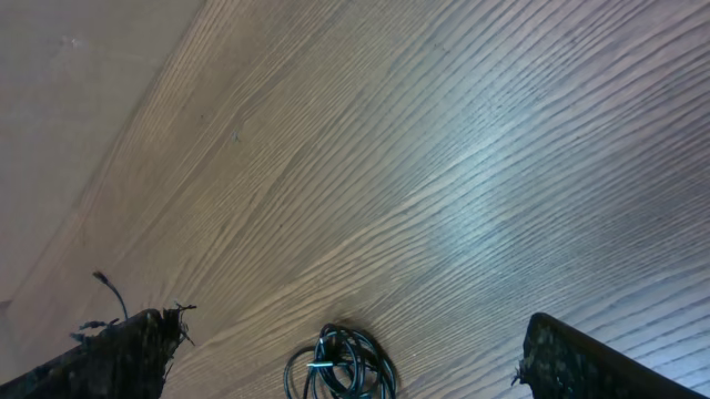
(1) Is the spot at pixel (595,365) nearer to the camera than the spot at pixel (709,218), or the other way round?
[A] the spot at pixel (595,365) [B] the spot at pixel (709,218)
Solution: [A] the spot at pixel (595,365)
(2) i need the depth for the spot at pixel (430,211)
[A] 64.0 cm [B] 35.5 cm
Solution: [B] 35.5 cm
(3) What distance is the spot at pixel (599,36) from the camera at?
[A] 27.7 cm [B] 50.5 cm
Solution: [A] 27.7 cm
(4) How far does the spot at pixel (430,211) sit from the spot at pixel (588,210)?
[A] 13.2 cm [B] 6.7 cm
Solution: [A] 13.2 cm
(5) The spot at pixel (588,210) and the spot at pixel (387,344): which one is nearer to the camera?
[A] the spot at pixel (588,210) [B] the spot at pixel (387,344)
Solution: [A] the spot at pixel (588,210)
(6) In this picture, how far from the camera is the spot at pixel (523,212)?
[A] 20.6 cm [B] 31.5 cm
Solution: [B] 31.5 cm
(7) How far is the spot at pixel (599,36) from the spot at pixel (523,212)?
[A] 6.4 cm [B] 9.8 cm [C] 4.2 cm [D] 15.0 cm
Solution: [D] 15.0 cm
